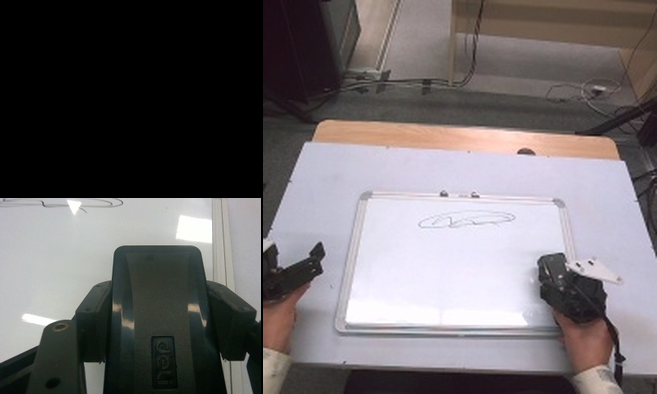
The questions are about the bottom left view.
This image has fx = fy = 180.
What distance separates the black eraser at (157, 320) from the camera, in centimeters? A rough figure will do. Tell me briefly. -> Close to 8 centimetres.
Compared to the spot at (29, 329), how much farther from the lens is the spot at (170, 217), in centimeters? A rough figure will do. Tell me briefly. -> Approximately 5 centimetres.
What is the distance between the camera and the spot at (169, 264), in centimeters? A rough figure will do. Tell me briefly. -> Its depth is about 9 centimetres.
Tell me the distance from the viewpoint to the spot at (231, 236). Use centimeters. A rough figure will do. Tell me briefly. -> Approximately 18 centimetres.
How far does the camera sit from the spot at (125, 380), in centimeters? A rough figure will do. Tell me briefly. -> Looks like 7 centimetres.
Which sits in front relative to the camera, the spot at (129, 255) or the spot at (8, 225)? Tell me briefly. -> Going with the spot at (129, 255).
